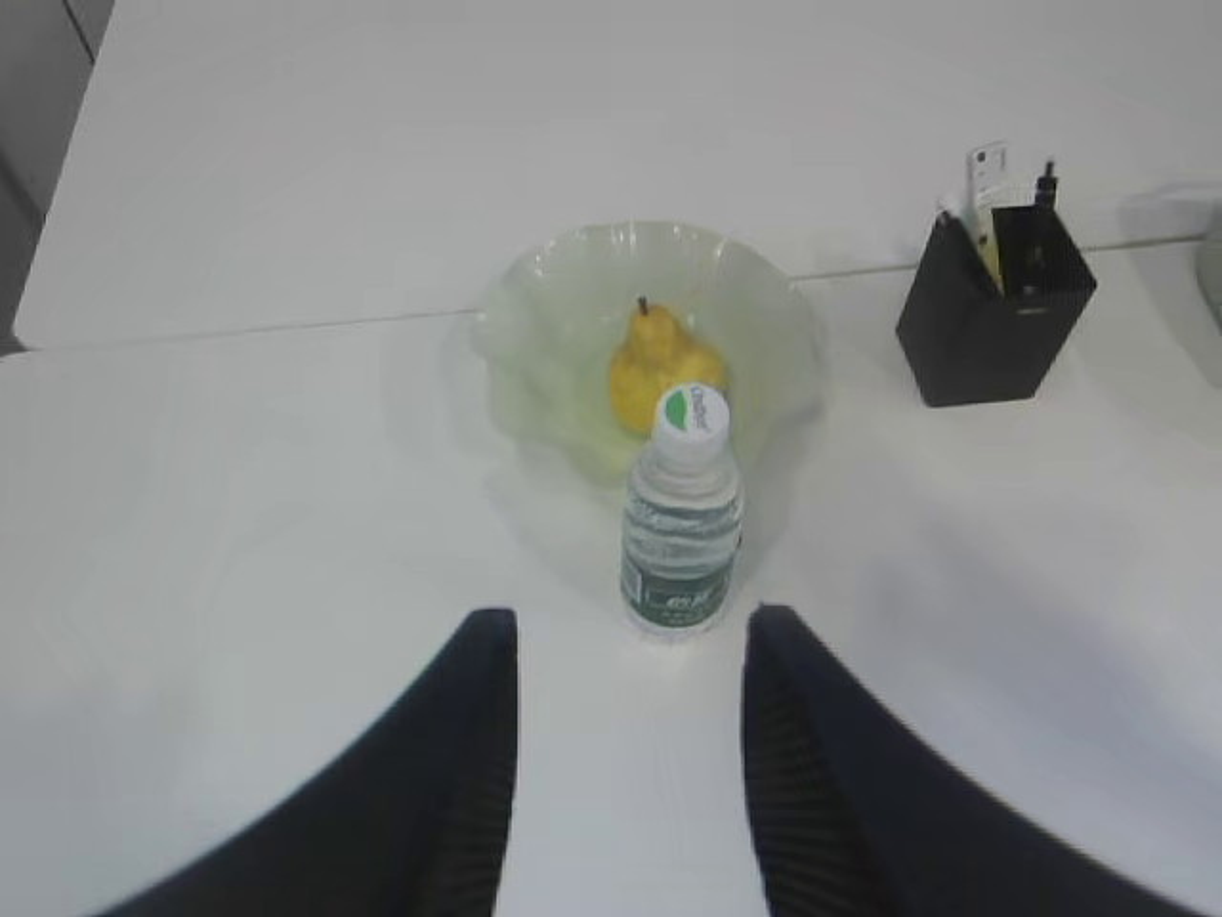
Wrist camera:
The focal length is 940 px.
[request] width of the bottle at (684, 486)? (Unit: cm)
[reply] around 5.3 cm
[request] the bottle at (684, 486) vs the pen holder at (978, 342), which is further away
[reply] the pen holder
